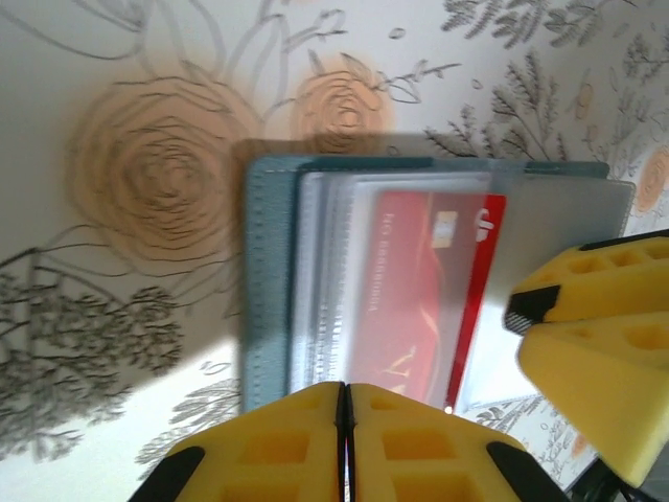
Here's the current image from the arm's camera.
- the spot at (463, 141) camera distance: 131 millimeters
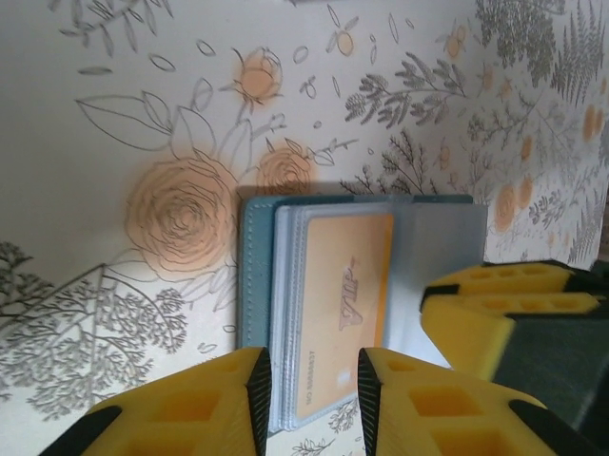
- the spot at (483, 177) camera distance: 261 millimeters
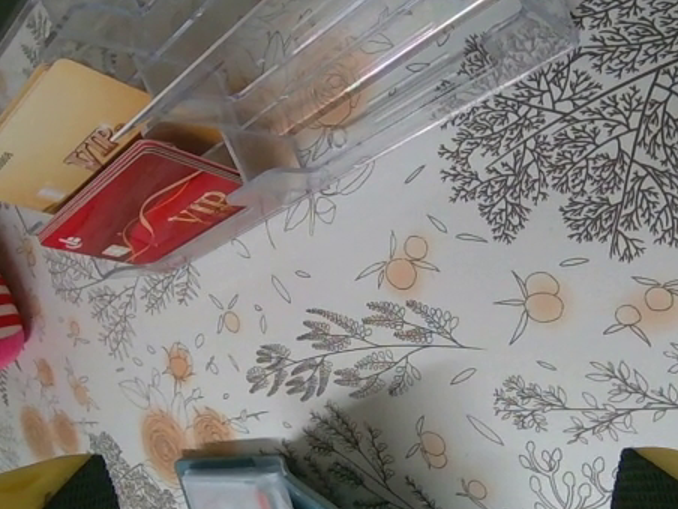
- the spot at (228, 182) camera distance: 197 millimeters
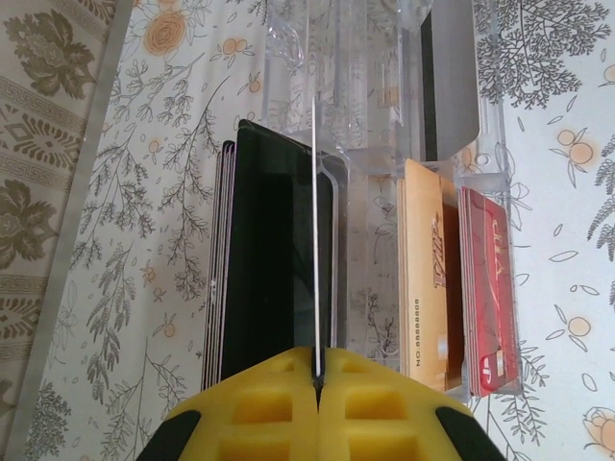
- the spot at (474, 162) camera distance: 211 millimeters
